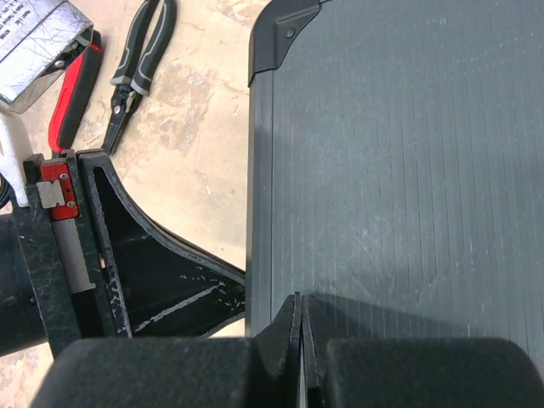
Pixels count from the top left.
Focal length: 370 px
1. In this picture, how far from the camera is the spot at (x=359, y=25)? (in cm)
15.5
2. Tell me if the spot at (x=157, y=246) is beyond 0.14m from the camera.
Yes.
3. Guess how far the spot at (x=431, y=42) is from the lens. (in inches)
5.5
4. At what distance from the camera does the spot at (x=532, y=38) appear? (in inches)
4.8
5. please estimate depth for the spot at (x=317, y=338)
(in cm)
9.1
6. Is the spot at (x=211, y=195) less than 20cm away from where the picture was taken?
No.
